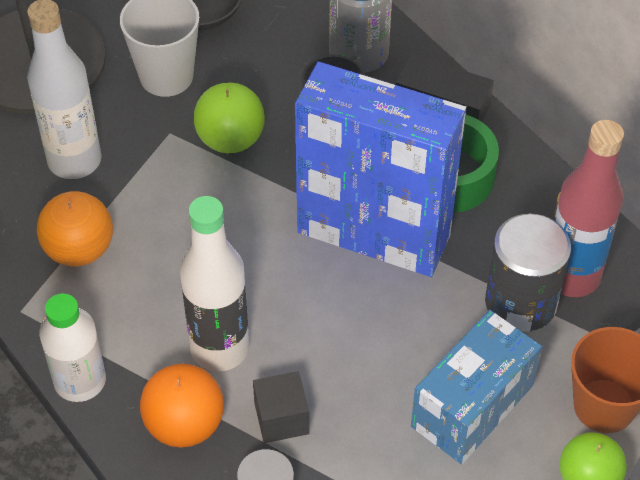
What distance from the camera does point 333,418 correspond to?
57.91 inches

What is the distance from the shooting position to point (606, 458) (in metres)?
1.384

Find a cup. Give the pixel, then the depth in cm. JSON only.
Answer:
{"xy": [607, 378], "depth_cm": 149.0}

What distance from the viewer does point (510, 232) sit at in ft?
4.808

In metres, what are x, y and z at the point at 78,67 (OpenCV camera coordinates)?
(-0.246, -0.176, 1.533)

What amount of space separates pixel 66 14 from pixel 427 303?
565mm

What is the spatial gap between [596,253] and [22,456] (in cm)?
117.8

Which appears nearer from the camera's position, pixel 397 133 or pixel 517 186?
pixel 397 133

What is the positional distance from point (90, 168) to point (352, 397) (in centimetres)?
39.8

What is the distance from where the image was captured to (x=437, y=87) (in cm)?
166.5

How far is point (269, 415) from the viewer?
1.421 metres

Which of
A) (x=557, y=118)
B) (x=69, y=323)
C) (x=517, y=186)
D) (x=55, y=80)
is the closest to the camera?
(x=69, y=323)

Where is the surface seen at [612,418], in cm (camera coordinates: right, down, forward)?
(27.7, 16.9, 142.3)

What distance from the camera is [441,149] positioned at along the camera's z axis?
4.579 ft

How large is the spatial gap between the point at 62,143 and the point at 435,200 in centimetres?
41.1

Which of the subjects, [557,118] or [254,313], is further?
[557,118]

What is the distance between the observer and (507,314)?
4.942 feet

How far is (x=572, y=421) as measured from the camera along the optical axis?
146.9 centimetres

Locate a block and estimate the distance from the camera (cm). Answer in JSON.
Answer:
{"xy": [281, 407], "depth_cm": 142.6}
